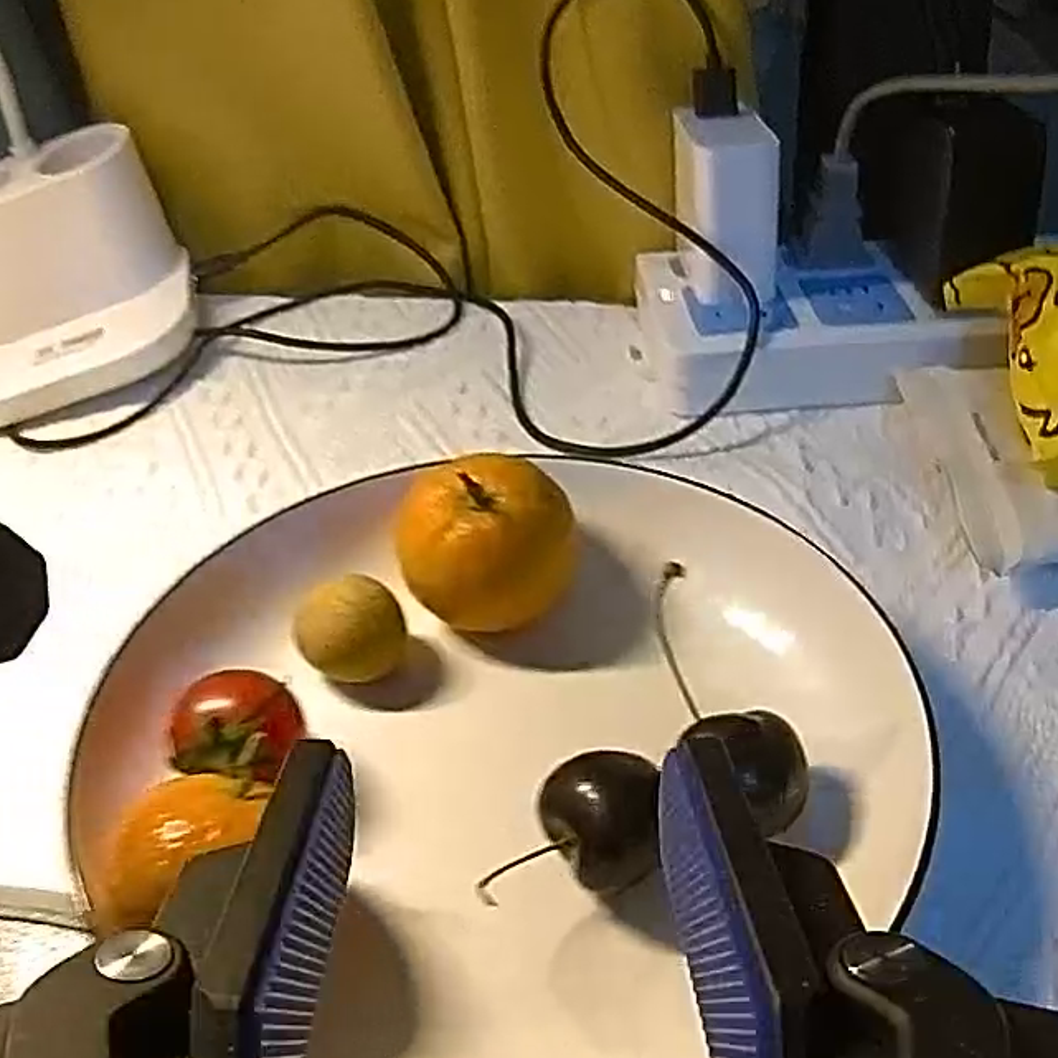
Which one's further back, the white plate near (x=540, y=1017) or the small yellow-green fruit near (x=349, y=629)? small yellow-green fruit
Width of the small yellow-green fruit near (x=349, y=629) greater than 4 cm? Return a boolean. False
